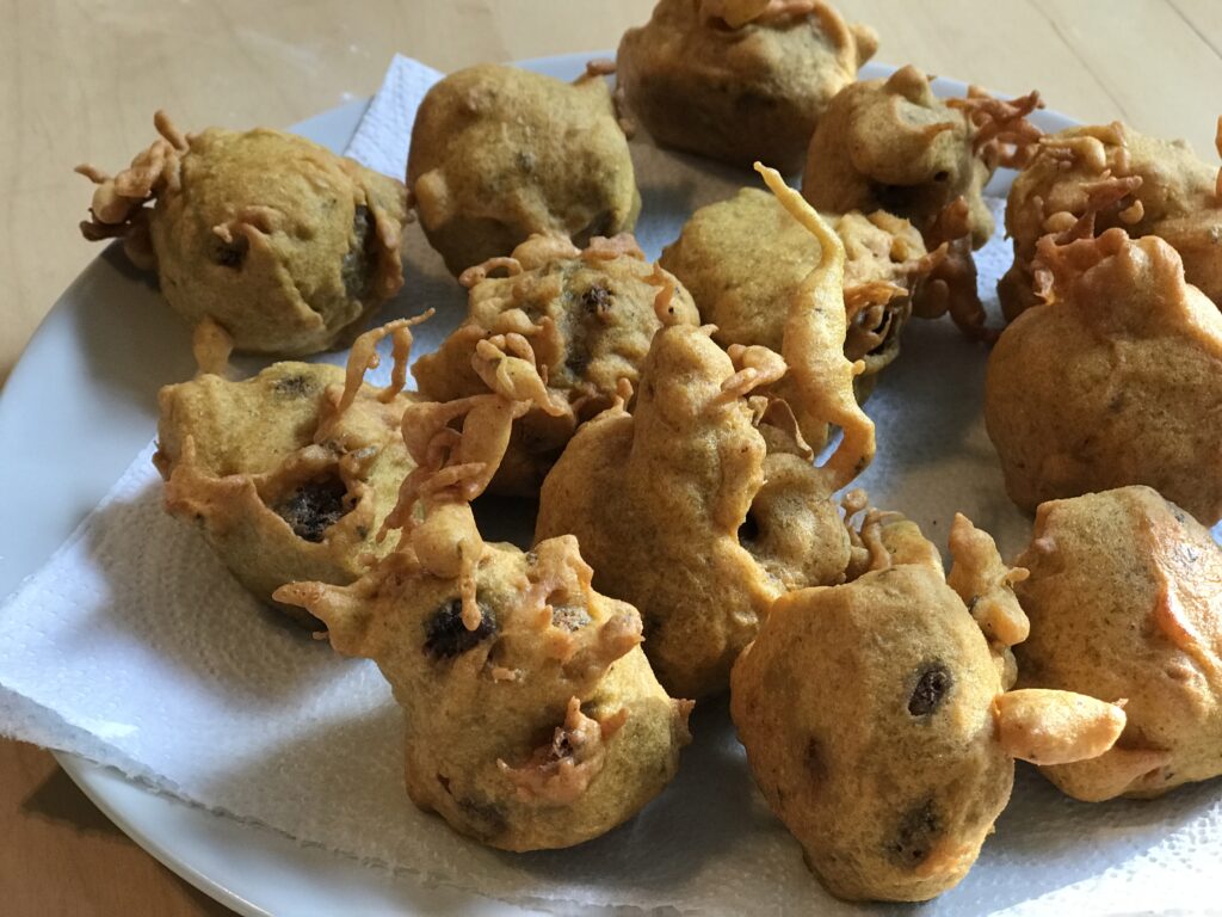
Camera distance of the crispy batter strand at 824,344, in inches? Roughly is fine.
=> 13 in
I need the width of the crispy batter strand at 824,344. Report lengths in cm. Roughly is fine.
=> 1 cm
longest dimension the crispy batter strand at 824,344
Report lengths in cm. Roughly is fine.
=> 5 cm
